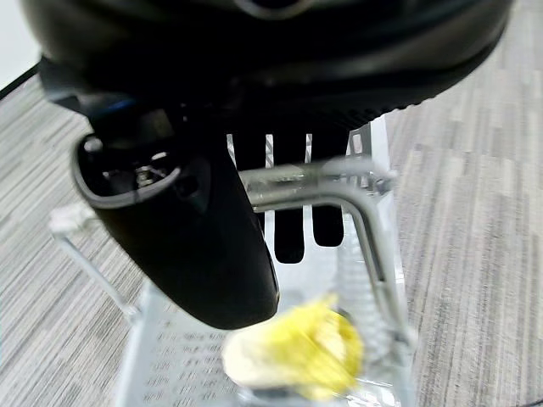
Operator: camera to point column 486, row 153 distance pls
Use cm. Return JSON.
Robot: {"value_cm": 74.7}
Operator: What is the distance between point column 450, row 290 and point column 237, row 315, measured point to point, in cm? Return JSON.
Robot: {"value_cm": 64.9}
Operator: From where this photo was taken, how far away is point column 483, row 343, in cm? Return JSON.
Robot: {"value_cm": 50.0}
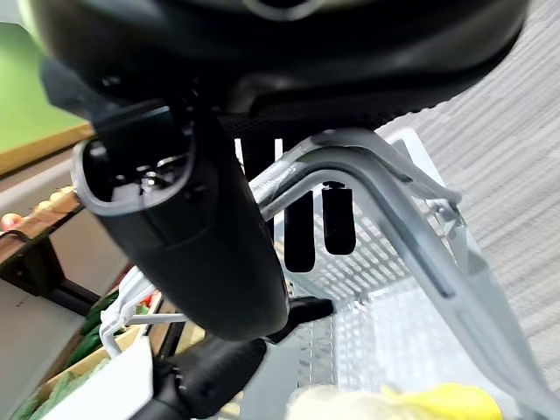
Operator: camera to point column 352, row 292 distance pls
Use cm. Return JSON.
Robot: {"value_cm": 45.2}
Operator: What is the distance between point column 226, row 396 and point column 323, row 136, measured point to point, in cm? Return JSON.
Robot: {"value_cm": 16.5}
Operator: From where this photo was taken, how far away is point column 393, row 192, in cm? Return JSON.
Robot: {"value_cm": 8.3}
